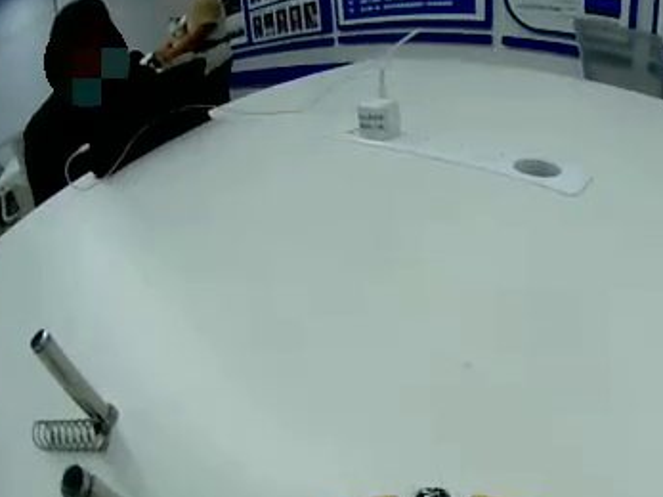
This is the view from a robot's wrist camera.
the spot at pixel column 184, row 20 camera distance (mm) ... 1999
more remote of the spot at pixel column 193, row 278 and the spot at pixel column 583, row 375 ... spot at pixel column 193, row 278
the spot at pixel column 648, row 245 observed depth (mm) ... 198
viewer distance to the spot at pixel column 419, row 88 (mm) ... 622
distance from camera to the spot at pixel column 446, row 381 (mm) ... 151
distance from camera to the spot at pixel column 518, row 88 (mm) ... 593
